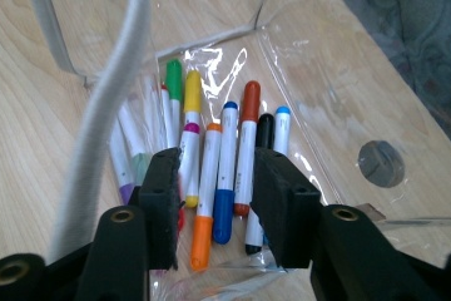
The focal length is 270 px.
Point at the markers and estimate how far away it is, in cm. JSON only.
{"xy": [223, 169], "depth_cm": 25.0}
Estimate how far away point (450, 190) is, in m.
0.28
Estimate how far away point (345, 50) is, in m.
0.31
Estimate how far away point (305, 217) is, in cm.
7.2
